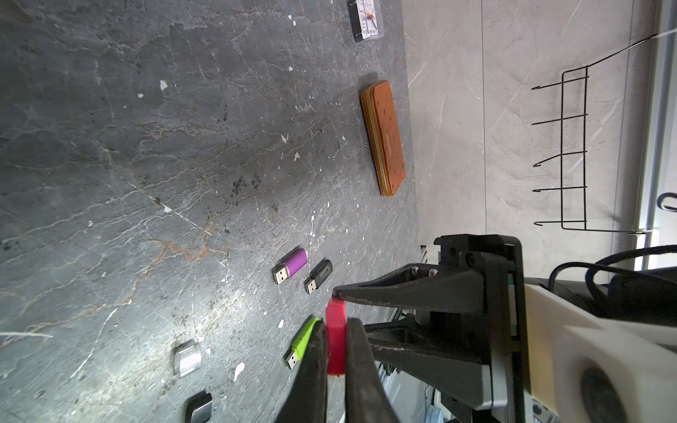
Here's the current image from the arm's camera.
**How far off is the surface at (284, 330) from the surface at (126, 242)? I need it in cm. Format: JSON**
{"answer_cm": 16}

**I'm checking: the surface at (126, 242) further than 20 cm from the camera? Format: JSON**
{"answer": false}

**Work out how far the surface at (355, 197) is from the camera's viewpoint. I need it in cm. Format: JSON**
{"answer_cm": 38}

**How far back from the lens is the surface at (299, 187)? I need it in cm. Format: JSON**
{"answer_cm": 27}

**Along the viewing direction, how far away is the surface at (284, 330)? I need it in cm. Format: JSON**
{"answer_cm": 25}

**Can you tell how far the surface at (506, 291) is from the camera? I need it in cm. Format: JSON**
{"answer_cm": 12}

